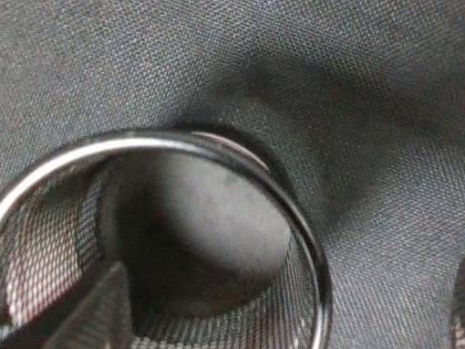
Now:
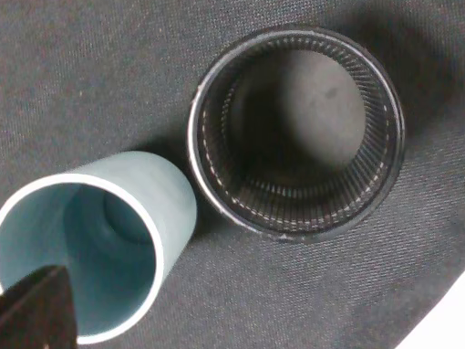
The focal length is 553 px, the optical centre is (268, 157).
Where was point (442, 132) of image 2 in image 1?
[393, 188]
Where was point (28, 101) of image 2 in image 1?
out of view
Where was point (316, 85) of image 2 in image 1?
[207, 173]
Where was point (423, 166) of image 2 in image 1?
[381, 239]
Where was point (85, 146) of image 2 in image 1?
out of view
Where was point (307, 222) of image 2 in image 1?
out of view
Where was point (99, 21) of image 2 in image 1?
out of view
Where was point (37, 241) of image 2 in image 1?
out of view
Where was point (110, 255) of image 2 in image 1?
out of view
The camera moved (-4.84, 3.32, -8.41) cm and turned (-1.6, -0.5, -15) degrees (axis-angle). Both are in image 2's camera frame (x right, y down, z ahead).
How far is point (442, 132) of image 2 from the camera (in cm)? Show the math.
Same point in image 1: (393, 188)
Lens distortion: small
Without the rotation = (393, 188) rotated by (1.6, 0.5, 15) degrees = (387, 205)
Disparity in y = 205 − 132 = 73 px
Pixels from centre = 205 − 157 = 48 px
Depth = (focal length × move down − pixels from centre × move ahead) ÷ disparity = (553 × 3.32 − 48 × (-8.41)) ÷ 73 = (1835.96 − (-403.68)) ÷ 73 = 2239.64 ÷ 73 = 30.7 cm
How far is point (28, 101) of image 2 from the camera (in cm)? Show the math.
Same point in image 1: out of view, so can't triangulate
Estimated depth ≈ 31.8 cm
